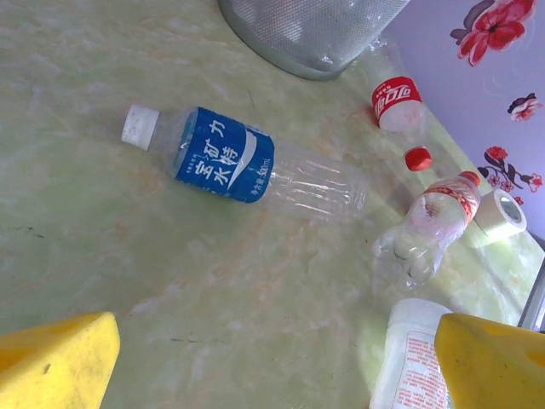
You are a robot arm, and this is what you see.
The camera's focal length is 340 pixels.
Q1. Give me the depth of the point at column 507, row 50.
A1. Roughly 530mm.

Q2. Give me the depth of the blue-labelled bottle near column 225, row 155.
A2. Roughly 250mm.

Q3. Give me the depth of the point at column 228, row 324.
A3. Roughly 248mm.

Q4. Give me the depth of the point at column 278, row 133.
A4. Roughly 374mm.

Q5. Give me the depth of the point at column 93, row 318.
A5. Roughly 84mm.

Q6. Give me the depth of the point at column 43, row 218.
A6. Roughly 223mm.

